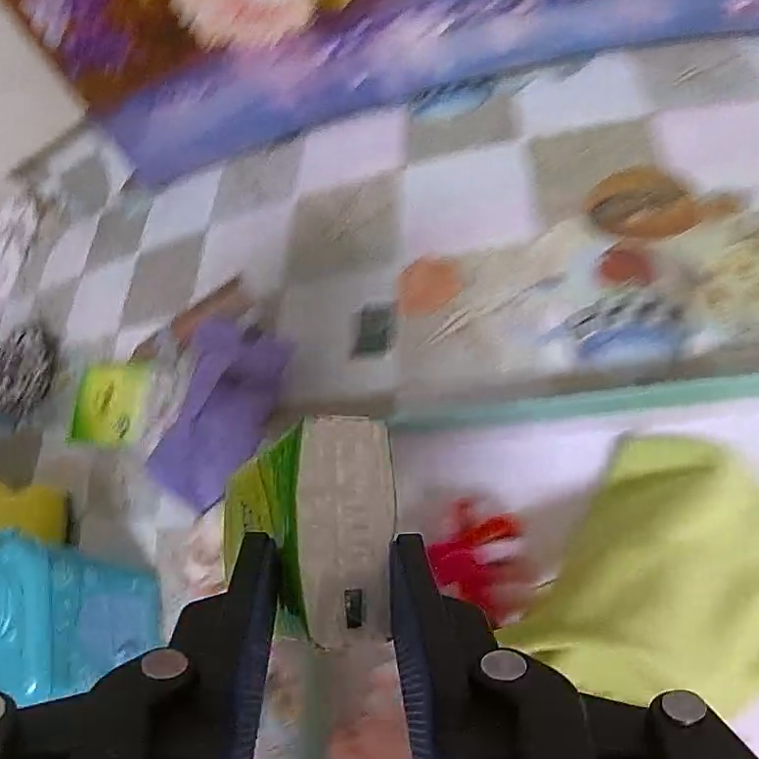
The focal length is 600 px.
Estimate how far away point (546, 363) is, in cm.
22.9
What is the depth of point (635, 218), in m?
0.226
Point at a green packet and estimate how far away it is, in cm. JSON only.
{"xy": [316, 490], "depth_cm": 11.7}
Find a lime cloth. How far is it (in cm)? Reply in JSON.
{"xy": [686, 583], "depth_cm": 14.7}
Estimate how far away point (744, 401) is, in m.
0.171
